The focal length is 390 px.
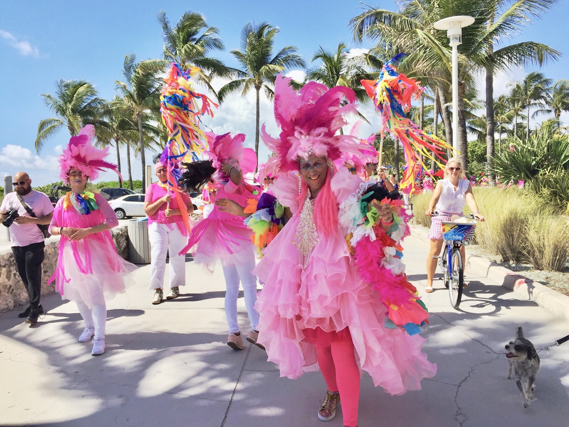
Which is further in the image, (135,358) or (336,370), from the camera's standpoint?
(135,358)

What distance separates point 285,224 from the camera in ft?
8.77

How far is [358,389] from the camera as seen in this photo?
7.68 ft

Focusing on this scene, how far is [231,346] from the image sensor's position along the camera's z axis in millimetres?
3844

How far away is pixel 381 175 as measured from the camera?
301 inches

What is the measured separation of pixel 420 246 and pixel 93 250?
25.3ft

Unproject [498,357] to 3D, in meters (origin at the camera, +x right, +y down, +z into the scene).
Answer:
(1.89, 1.27, 3.46)

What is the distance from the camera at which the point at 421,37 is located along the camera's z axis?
13016 millimetres

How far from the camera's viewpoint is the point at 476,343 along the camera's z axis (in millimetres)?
3768

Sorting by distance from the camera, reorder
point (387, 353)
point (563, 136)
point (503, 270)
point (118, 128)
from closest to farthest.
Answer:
point (387, 353) < point (503, 270) < point (563, 136) < point (118, 128)

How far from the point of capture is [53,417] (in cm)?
279

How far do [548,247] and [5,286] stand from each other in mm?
7747

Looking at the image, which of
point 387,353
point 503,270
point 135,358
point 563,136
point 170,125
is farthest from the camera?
point 563,136

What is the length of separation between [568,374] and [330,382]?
197 centimetres

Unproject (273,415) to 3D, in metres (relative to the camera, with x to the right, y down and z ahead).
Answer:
(-0.07, 1.39, 2.71)

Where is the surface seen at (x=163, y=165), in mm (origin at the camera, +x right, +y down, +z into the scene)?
(-1587, -627, 5160)

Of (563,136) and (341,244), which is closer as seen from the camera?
(341,244)

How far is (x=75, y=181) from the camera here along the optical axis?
399 centimetres

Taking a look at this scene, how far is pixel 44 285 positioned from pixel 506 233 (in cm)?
759

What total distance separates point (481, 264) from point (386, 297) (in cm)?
513

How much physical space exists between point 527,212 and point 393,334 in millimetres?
5906

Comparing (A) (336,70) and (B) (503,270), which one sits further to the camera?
(A) (336,70)

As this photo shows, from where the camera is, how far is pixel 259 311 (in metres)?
2.54
